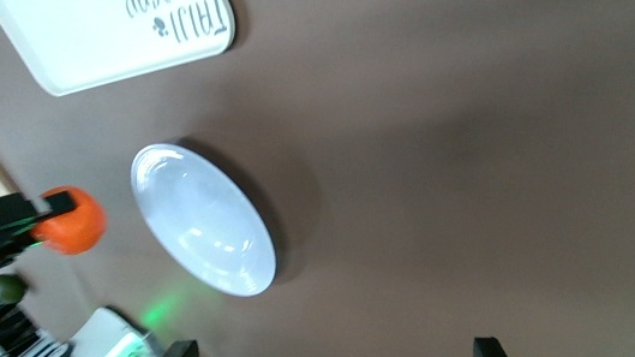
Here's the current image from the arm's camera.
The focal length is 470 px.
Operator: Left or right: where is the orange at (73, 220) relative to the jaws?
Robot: left
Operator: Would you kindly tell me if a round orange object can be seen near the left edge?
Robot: Yes, it can.
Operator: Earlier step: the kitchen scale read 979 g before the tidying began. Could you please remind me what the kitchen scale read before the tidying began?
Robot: The kitchen scale read 979 g.
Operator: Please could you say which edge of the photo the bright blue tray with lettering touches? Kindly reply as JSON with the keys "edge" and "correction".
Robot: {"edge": "top", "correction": "The tray with lettering is white, not bright blue."}
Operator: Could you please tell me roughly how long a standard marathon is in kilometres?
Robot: About 42.2 km
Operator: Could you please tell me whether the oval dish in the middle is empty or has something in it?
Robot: It's empty.
